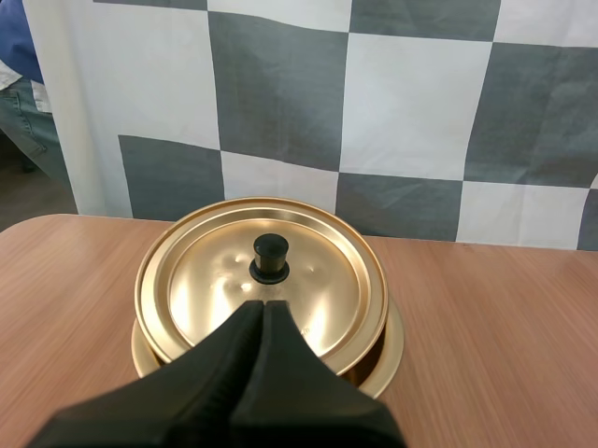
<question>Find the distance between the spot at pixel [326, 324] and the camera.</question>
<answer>23.0 centimetres</answer>
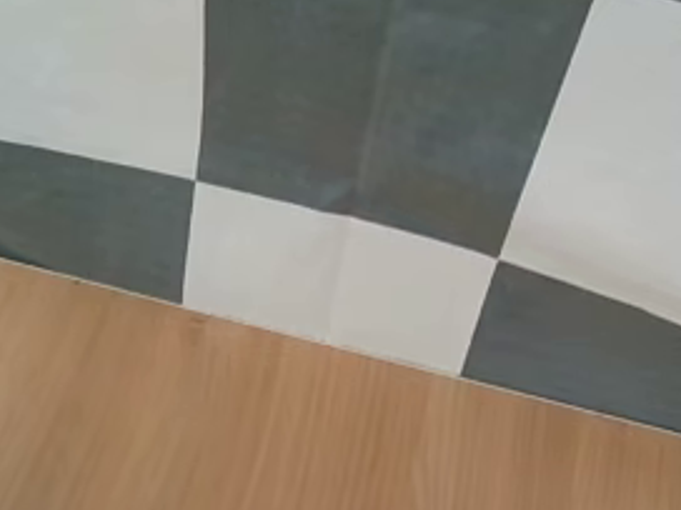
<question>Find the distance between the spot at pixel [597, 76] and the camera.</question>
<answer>39.7 centimetres</answer>
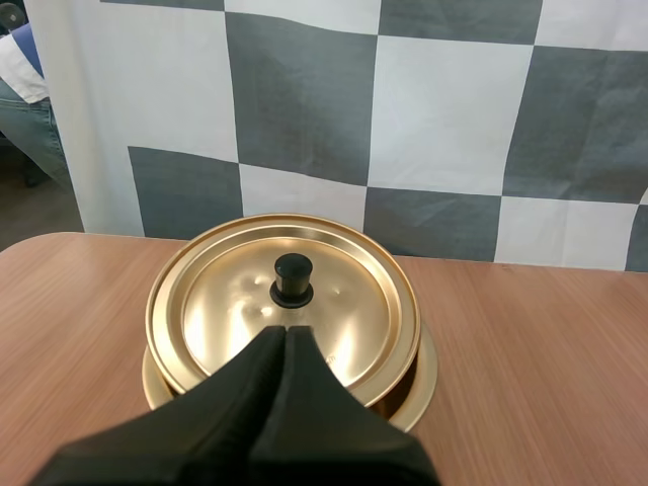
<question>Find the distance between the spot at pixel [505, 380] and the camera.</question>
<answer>30.4 centimetres</answer>
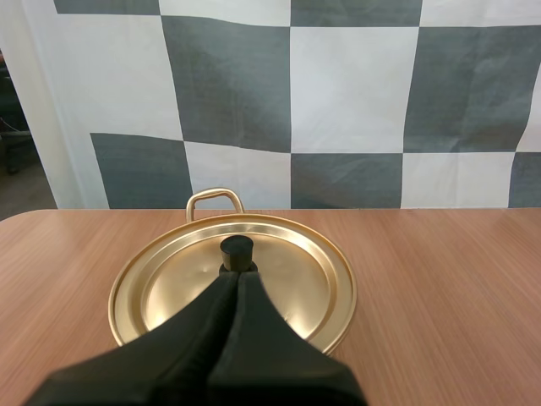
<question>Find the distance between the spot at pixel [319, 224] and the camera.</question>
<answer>42.9 centimetres</answer>
